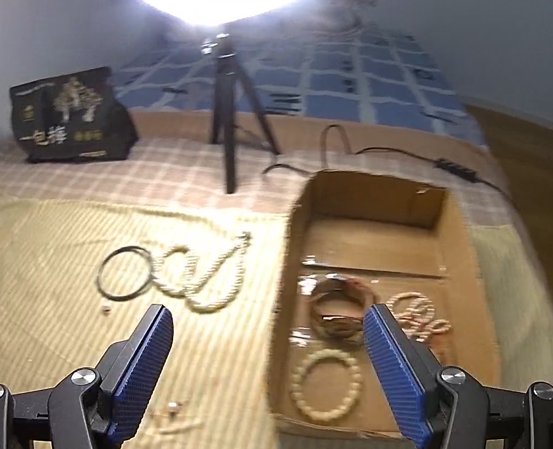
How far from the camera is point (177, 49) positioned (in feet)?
3.267

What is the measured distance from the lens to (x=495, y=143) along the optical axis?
1.229 meters

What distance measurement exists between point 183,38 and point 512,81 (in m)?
1.602

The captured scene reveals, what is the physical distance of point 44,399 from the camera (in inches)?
2.49

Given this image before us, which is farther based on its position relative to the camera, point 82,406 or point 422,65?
point 422,65

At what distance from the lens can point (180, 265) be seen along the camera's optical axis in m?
0.348

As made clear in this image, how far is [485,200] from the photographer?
0.425 m

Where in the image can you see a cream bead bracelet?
(326, 383)

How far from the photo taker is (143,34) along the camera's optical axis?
999 mm

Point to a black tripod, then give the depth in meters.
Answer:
(229, 120), 0.412 meters

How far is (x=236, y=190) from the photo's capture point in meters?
0.440

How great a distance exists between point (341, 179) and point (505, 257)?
0.744ft

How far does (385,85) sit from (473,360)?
2.349ft

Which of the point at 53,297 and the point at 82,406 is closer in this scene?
the point at 82,406

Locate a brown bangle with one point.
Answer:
(338, 304)

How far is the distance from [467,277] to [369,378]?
5.18 inches

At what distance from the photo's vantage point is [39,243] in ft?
1.186

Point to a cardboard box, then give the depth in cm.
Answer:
(391,274), 33.2 cm

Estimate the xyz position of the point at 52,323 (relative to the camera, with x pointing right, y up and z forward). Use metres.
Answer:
(-0.233, -0.105, 0.286)

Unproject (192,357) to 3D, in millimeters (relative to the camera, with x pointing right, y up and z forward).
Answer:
(-73, -117, 274)
